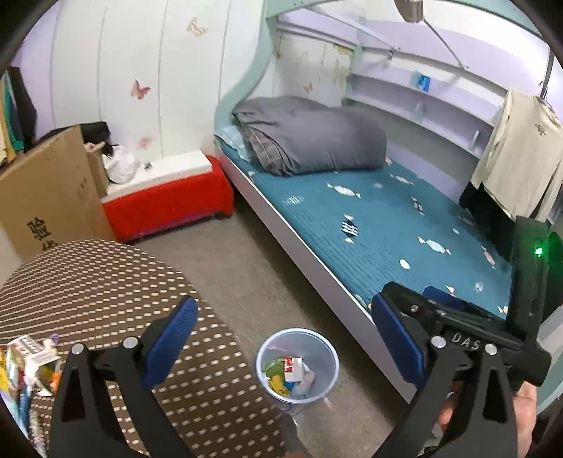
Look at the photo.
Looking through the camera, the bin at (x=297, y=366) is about 732 mm away.
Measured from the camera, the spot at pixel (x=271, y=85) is 1273 mm away.
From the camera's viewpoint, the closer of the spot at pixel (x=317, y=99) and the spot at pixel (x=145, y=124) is the spot at pixel (x=145, y=124).
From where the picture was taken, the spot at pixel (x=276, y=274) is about 1123 mm away.
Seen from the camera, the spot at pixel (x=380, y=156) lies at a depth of 1212 mm.
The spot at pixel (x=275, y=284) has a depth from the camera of 1077 mm.
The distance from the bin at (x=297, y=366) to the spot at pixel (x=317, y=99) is 1815 mm.
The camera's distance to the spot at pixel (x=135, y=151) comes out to 1080 mm.
